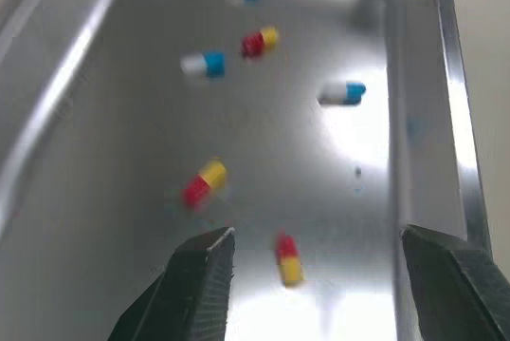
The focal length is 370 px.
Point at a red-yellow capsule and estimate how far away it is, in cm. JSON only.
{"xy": [287, 260], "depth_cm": 14.5}
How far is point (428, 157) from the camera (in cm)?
15.9
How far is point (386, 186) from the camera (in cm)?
16.3
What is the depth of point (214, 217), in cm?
15.0
